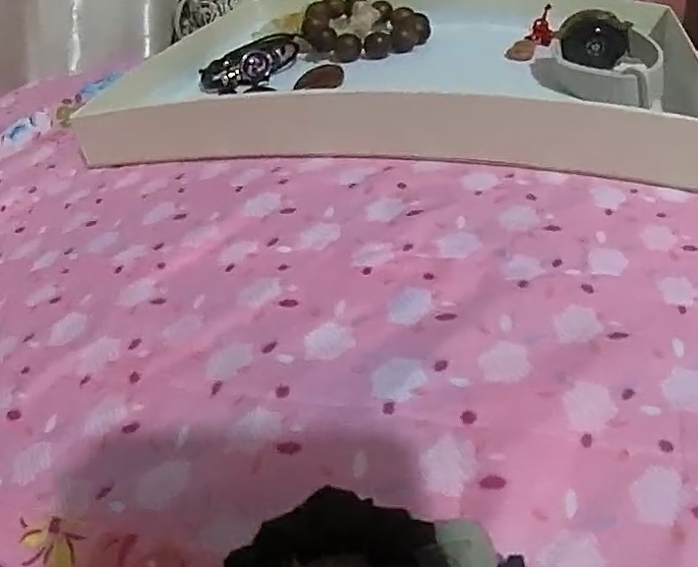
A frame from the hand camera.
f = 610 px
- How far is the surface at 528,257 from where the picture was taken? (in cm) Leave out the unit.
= 20.1
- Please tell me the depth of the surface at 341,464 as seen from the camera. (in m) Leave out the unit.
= 0.144
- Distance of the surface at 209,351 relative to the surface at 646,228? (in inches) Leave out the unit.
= 6.4
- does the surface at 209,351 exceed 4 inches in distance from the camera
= yes
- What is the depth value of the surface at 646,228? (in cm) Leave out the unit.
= 20.9
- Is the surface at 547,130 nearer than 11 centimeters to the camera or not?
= no
